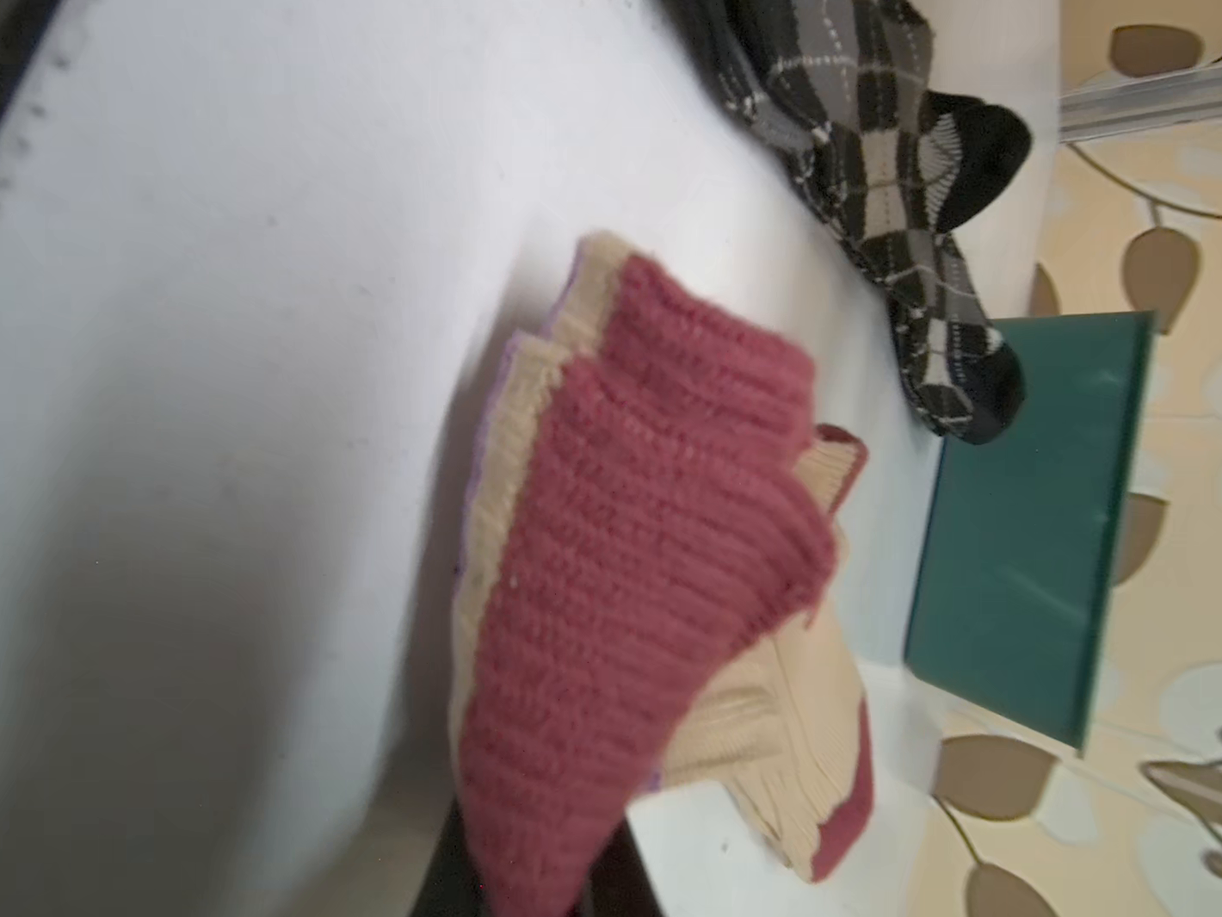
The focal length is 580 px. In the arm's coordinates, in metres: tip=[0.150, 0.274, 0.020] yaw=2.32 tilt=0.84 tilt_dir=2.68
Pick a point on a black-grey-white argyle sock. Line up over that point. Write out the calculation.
Black-grey-white argyle sock: pixel (866, 131)
Going straight down, the gripper lands at: (473, 719)
Gap right in the image: about 0.149 m
Gap up in the image: about 0.116 m
Image right, in the arm's axes = (cos(yaw), sin(yaw)) = (cos(2.32), sin(2.32)) = (-0.681, 0.732)
Image up, in the arm's axes = (-sin(yaw), cos(yaw)) = (-0.732, -0.681)
Move = gap right * image right + gap up * image up = 0.149 * (-0.681, 0.732) + 0.116 * (-0.732, -0.681) = (-0.186, 0.030) m
New position = tip + move = (0.150, 0.274) + (-0.186, 0.030) = (-0.036, 0.304) m
Distance to move = sqrt((-0.186)^2 + 0.030^2) = 0.188 m
Lined up before the move (within 0.02 m)? 0.188 >= 0.02, so no
